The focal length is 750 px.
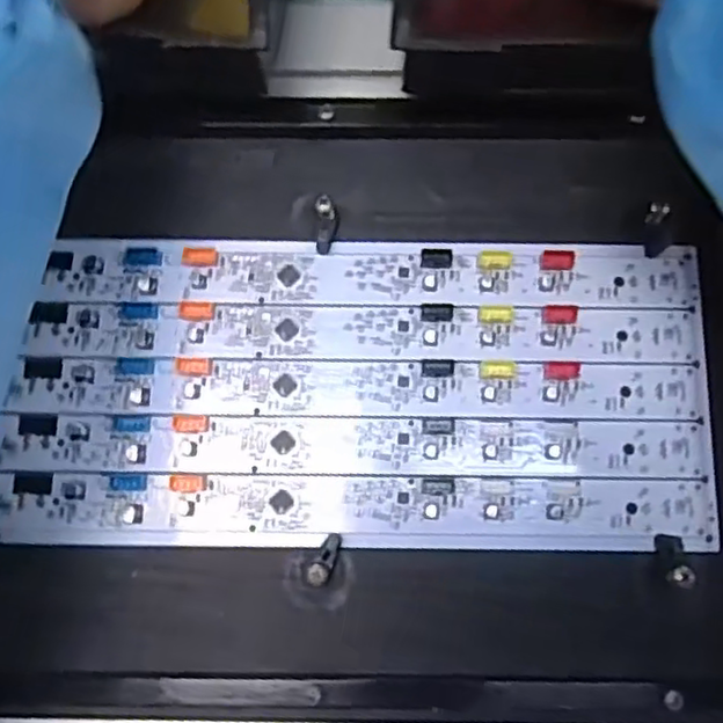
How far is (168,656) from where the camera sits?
272 mm

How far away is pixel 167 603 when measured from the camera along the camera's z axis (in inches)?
10.90

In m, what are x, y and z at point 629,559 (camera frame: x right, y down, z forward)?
(0.100, 0.074, 0.279)

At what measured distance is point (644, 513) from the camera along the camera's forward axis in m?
0.283

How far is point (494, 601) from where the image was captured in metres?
0.277

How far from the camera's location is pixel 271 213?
307 millimetres

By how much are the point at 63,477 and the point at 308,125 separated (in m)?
0.170

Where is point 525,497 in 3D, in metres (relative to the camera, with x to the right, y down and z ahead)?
(0.062, 0.052, 0.283)

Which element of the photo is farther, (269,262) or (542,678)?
(269,262)

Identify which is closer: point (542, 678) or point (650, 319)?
point (542, 678)

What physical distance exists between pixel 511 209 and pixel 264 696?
210mm

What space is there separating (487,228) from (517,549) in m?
0.127

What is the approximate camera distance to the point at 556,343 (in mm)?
293

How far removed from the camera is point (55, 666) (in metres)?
0.267

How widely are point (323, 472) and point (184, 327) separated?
0.260 ft

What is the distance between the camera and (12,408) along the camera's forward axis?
29.0cm

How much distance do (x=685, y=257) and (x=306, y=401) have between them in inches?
6.42

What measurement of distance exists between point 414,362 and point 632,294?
0.092 meters

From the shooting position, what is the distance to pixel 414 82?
0.317m

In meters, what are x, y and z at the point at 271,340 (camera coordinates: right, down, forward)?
(-0.036, -0.008, 0.296)
